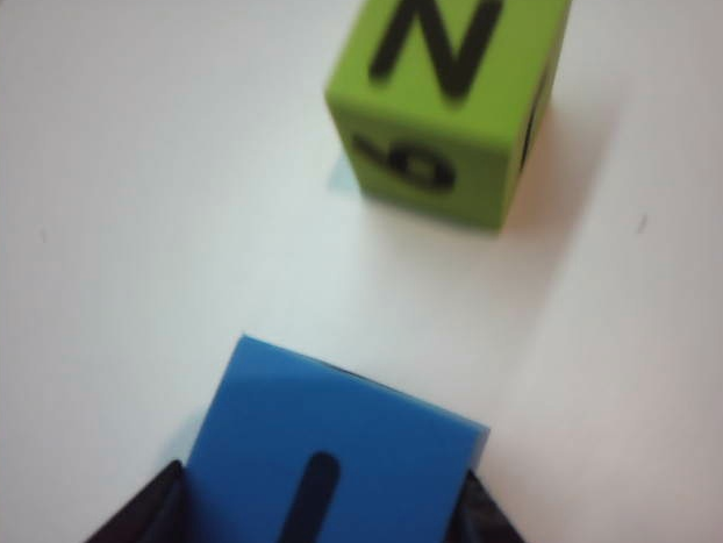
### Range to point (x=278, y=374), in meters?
0.097

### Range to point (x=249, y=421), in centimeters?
9.5

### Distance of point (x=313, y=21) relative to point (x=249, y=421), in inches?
6.5

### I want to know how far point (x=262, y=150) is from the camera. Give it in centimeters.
19.2

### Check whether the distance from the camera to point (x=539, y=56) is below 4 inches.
nope

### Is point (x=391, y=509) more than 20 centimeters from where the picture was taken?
nope

